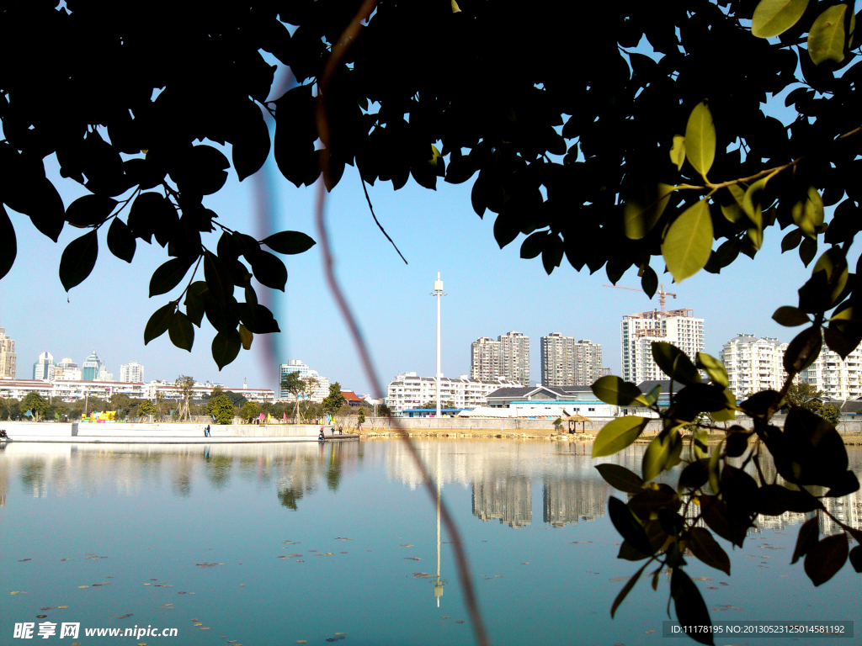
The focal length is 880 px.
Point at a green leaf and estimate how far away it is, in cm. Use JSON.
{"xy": [689, 241], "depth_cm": 76.6}
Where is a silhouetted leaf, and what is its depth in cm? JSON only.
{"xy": [78, 259], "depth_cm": 94.5}
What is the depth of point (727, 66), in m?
1.11
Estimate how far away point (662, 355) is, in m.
0.82
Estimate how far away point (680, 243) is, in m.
0.77
